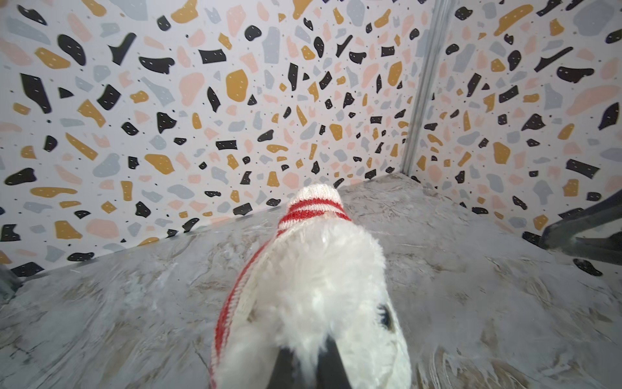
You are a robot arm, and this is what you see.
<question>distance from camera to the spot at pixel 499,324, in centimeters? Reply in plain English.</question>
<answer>Roughly 38.8 centimetres.</answer>
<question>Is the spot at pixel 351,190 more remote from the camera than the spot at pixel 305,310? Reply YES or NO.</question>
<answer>YES</answer>
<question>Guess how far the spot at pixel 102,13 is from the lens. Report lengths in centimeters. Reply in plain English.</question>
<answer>The spot at pixel 102,13 sits about 38.6 centimetres away.</answer>
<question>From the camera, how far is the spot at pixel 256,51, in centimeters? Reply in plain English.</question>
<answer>The camera is 51.4 centimetres from the spot at pixel 256,51.</answer>
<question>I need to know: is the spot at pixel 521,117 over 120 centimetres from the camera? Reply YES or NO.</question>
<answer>NO</answer>
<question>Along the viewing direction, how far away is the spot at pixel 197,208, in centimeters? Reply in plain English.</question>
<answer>The depth is 61.6 centimetres.</answer>
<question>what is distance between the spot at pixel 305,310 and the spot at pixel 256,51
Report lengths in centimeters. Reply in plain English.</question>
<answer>That's roughly 58.9 centimetres.</answer>
